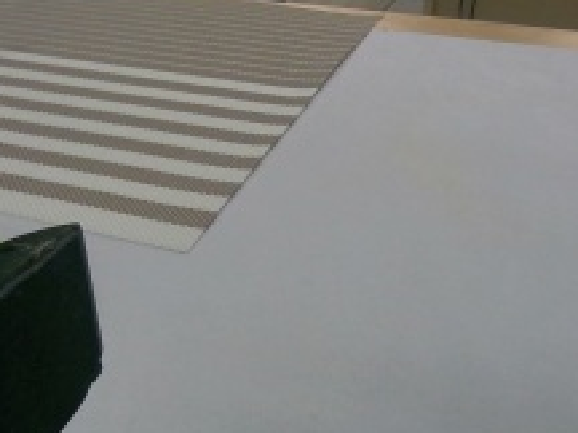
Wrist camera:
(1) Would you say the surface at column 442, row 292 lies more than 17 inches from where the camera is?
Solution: Nope
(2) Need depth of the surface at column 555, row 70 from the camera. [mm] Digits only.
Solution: 347
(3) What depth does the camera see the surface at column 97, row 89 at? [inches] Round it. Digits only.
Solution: 14
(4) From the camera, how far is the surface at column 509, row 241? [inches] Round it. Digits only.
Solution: 9
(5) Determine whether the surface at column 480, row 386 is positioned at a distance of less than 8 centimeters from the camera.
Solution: Nope
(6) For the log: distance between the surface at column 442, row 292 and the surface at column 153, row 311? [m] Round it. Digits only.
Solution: 0.10
